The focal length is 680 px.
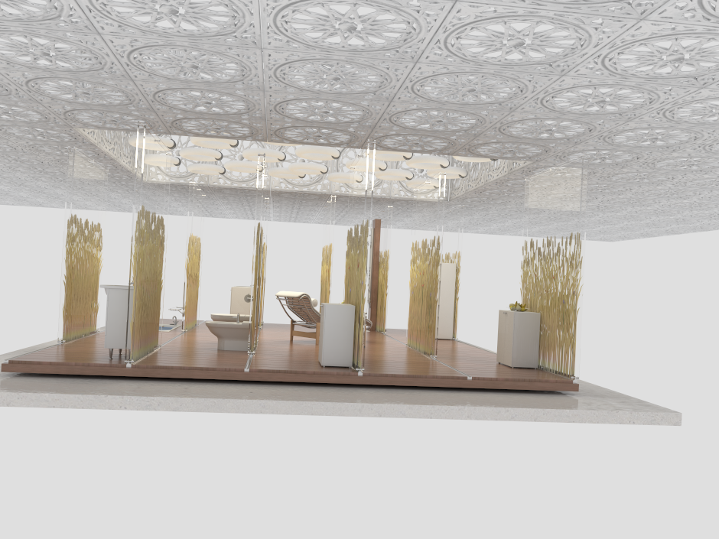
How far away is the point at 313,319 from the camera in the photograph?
35.0 feet

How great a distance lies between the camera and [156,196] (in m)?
8.11

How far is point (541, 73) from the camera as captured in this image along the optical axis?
18.5ft

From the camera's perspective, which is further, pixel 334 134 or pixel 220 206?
pixel 220 206

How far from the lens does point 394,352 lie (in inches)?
393

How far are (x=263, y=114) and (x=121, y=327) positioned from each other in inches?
112

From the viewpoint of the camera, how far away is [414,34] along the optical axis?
4878 mm

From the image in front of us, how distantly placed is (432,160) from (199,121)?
428cm

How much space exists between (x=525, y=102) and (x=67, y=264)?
614 centimetres

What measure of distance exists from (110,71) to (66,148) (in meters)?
4.58

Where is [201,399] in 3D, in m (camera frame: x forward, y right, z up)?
(6.36, -1.49, -1.22)

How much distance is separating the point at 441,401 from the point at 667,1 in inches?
163

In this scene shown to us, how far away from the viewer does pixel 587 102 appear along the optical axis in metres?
6.40

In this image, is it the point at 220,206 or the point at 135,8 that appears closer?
the point at 135,8

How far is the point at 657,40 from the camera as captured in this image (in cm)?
479

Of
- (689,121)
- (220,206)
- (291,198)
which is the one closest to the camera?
(689,121)

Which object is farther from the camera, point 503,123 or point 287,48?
point 503,123

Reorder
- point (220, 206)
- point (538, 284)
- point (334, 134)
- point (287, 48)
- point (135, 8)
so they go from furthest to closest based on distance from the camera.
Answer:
point (220, 206) > point (538, 284) > point (334, 134) > point (287, 48) > point (135, 8)

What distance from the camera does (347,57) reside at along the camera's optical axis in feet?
17.9

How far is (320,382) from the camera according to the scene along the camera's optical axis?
7.42 meters

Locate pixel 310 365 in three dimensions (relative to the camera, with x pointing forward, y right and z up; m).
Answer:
(7.99, -0.57, -1.13)

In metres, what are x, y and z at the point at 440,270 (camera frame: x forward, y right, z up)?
(9.46, 1.12, -0.01)

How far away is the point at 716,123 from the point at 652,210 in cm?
746
